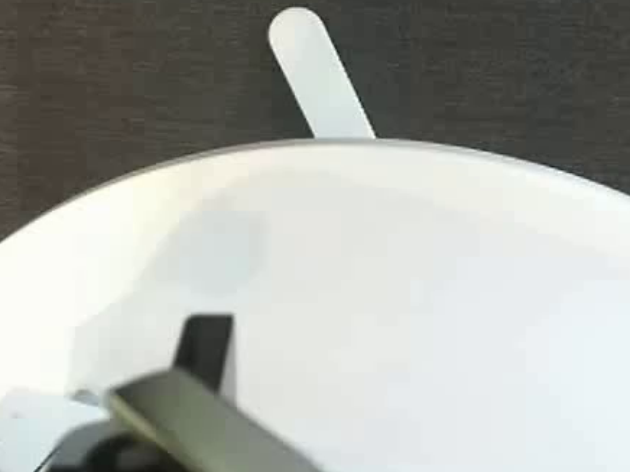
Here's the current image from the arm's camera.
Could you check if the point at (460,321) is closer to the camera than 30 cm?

No.

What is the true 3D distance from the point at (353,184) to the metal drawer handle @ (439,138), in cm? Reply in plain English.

I'd need a view that shows the metal drawer handle, and this one doesn't.

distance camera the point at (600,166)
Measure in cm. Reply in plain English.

142.9 cm, roughly.

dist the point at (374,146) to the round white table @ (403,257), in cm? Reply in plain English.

Around 8.4 cm, point to point.

